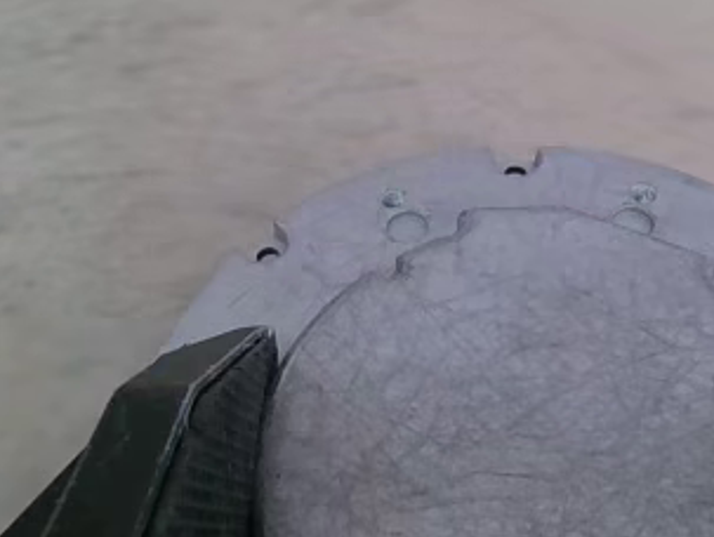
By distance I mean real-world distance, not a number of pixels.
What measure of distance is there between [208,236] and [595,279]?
7.5 centimetres

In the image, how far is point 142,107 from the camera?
182 mm

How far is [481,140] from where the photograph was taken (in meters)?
0.165

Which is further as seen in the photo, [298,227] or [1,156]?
[1,156]

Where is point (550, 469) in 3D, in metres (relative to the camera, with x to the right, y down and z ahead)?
(0.019, 0.020, 0.089)

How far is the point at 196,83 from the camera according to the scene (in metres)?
0.185

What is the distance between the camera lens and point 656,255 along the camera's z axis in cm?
10.4

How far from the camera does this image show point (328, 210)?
116mm

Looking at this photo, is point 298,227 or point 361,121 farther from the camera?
point 361,121

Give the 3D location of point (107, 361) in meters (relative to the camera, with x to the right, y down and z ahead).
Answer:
(-0.037, 0.014, 0.141)

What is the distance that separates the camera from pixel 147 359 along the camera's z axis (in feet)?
0.458

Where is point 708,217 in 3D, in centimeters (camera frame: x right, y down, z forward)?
(4.3, -0.6, 11.0)

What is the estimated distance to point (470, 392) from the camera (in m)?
0.096

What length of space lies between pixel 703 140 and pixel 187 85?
3.84 inches

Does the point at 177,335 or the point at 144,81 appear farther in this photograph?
the point at 144,81

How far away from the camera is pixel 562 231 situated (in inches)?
4.19

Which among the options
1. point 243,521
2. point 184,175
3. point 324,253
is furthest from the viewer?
point 184,175

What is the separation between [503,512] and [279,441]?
0.94 inches

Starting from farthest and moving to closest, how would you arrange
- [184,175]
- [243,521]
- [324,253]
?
[184,175], [324,253], [243,521]

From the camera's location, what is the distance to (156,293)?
0.150 meters

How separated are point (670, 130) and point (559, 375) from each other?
0.261ft

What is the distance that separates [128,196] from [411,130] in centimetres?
5.1

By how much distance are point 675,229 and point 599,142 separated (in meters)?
0.054
